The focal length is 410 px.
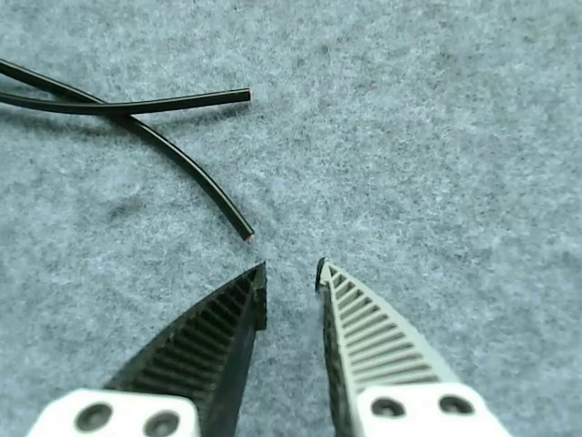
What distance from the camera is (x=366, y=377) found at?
0.082 m

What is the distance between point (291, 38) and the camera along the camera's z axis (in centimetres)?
14.1

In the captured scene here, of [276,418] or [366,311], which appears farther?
[276,418]

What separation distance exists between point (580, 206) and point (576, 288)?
0.027 meters

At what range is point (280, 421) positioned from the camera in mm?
133

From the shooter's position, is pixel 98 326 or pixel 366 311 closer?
pixel 366 311

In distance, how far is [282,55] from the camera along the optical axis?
141 millimetres

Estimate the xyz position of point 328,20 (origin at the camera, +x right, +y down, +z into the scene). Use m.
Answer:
(0.013, -0.068, 0.141)

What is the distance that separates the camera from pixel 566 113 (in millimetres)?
138

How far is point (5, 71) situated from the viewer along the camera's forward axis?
0.461 feet

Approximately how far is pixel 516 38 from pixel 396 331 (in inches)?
4.41

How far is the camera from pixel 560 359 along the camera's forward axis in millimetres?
133

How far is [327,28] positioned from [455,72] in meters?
0.046

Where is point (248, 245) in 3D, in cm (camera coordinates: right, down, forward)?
(-1.4, 0.9, 13.7)

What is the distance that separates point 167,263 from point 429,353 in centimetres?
8.8

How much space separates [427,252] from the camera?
136 mm

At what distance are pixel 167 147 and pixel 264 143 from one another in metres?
0.032

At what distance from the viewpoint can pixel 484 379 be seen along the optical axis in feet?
0.436

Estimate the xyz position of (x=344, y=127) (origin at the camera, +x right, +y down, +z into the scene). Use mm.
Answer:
(18, -31, 139)

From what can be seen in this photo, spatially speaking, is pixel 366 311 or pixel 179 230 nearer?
pixel 366 311

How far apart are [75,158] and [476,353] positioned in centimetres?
14.8
